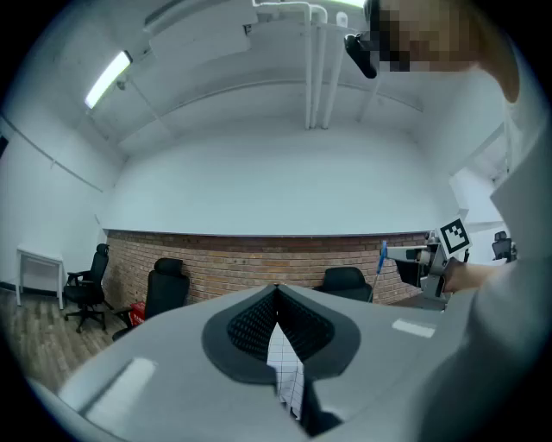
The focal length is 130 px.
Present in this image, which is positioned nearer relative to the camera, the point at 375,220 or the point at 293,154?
the point at 375,220

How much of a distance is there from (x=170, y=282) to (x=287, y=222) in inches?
50.04

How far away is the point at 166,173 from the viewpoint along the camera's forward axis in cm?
140.4

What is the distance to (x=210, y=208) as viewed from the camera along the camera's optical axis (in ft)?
3.835

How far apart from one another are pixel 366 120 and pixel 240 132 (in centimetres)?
188.3

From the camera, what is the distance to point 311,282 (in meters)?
1.025

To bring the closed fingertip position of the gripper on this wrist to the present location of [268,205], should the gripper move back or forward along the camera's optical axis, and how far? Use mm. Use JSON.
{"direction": "forward", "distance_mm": 1021}

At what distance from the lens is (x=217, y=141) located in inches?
58.50

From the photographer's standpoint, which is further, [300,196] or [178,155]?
[178,155]

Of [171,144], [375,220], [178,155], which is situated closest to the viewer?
[375,220]

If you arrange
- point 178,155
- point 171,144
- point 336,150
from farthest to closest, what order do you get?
point 171,144 → point 178,155 → point 336,150

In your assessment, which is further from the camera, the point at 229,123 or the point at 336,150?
the point at 229,123

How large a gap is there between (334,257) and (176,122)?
284.2cm

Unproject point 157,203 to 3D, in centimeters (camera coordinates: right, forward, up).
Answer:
(-145.5, 126.6, 21.0)

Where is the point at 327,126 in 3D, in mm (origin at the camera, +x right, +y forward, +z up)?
(651, 1381, 1195)

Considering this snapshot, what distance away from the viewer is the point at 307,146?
132.9 cm

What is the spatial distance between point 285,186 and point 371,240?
0.986 metres

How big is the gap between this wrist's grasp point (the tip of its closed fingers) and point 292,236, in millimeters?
952

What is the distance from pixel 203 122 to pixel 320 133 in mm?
1741

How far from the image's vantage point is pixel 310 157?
1273mm

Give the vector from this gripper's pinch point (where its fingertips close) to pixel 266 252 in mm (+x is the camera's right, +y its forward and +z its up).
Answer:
(-97, 1027, -233)

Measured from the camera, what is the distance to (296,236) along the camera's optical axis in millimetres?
1049

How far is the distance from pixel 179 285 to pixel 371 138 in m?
2.800

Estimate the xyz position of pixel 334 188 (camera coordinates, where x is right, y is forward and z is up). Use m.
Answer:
(0.544, 1.140, 0.298)

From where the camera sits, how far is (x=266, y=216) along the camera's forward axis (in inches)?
43.36

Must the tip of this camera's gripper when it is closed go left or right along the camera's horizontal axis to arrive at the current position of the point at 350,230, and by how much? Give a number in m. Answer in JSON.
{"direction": "right", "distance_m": 0.619}

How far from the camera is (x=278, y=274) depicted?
1.068 m
